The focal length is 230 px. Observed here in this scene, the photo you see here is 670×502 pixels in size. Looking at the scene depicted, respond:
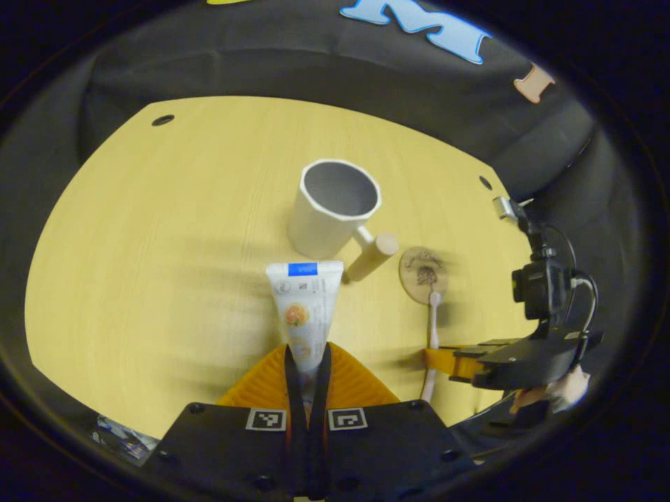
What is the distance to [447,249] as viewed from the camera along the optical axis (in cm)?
39.2

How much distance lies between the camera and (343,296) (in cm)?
29.3

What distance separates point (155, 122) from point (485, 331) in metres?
0.942

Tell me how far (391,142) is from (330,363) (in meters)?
0.581

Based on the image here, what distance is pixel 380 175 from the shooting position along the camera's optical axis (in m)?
0.431

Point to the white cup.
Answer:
[332,216]

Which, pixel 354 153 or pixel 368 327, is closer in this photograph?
pixel 368 327

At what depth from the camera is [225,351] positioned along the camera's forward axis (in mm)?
215

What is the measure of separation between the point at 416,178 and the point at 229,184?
1.285 feet

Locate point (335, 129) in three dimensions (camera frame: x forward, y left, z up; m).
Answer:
(0.473, -0.010, 0.338)

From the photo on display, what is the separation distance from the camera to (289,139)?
16.24 inches

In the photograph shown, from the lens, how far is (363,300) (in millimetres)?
298

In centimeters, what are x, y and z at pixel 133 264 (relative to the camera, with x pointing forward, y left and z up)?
(22.3, 28.6, -2.1)

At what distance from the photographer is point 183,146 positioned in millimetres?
334

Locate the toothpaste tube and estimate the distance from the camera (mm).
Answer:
[303,307], 111 mm

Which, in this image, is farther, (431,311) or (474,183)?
(474,183)

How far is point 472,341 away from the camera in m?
0.311

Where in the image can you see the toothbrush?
(432, 335)

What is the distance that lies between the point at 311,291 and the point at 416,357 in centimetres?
25.8

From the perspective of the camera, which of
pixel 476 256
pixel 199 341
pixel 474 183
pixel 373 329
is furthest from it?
pixel 474 183
